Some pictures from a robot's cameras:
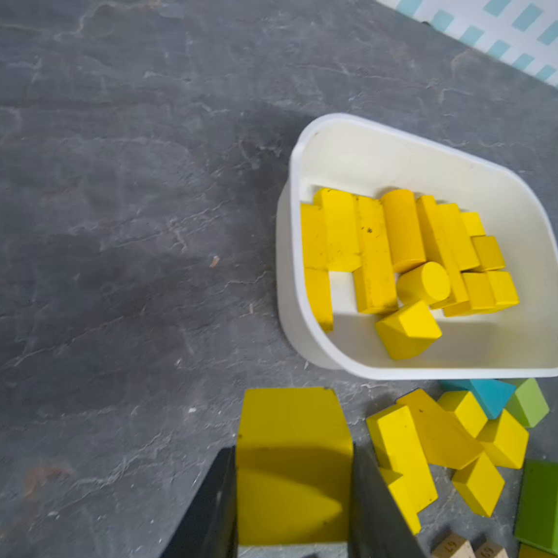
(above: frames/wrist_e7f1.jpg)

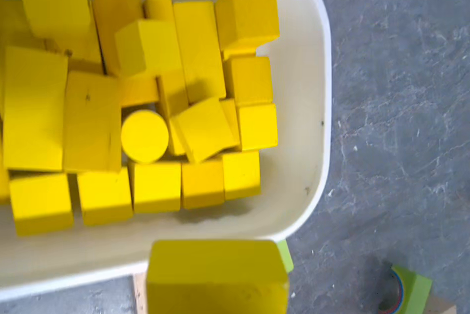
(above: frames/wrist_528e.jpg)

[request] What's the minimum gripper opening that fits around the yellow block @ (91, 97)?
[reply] 0.030 m
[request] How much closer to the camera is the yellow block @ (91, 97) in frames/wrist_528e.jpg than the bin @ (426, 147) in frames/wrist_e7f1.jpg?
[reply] 0.057 m
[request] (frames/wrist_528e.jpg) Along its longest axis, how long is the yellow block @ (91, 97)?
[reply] 0.054 m
